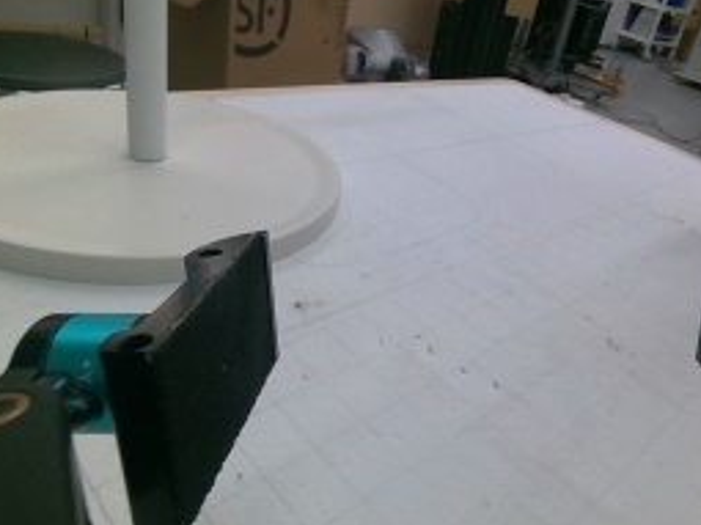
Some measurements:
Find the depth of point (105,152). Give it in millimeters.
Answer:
332
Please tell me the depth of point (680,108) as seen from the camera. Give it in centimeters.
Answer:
362.0
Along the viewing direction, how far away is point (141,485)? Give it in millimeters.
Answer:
73
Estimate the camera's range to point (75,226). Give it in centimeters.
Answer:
26.9
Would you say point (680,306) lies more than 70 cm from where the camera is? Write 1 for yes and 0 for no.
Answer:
0
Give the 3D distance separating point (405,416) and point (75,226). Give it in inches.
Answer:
6.3
